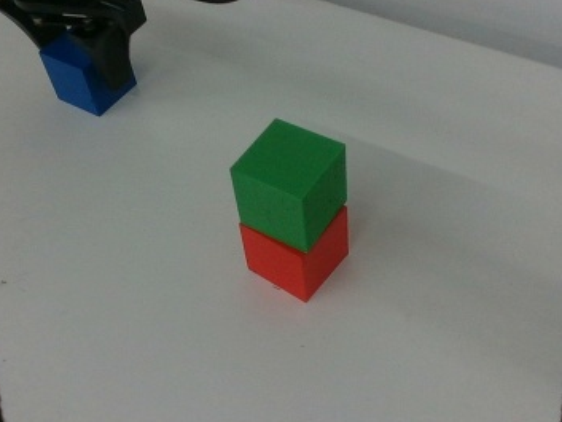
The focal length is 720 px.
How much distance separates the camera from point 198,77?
63.0 cm

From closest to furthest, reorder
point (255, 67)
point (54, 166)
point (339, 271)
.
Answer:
point (339, 271), point (54, 166), point (255, 67)

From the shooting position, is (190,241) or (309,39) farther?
(309,39)

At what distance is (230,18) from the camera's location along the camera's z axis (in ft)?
2.244

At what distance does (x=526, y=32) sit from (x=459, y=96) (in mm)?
138

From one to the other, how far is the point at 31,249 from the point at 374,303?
25.0 cm

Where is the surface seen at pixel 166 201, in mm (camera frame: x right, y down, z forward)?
(-87, -7, 539)

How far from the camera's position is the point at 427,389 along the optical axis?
1.402 ft

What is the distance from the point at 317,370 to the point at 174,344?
93 millimetres

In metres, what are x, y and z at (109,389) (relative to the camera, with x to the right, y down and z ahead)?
(-0.107, 0.111, 0.442)

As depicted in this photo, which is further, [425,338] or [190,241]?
[190,241]

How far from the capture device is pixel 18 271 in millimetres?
506

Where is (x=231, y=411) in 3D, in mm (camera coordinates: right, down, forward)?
(-29, 120, 427)

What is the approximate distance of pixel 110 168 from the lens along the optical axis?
0.566m

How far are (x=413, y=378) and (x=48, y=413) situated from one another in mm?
222

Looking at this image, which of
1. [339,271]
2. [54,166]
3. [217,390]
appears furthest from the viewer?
[54,166]

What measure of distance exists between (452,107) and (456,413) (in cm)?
26.3

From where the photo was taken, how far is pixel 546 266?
47.8cm

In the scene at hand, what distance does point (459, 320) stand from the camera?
17.95 inches

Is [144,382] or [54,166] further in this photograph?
[54,166]

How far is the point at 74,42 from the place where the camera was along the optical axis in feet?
1.842

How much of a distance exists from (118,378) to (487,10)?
18.75 inches

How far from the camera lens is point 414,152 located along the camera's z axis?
55.5 centimetres
